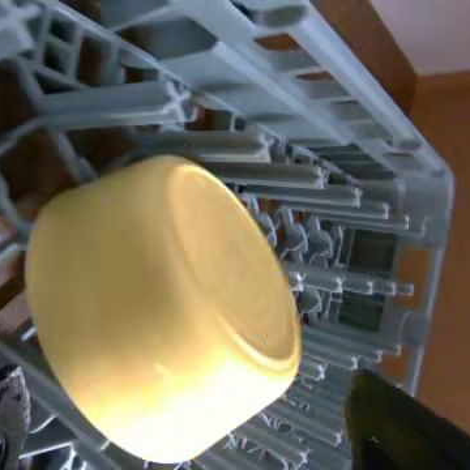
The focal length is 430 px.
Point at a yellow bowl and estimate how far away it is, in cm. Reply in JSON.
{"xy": [165, 307], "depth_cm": 12.6}
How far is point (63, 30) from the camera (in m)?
0.187
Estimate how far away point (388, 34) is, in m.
0.483
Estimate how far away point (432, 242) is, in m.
0.403
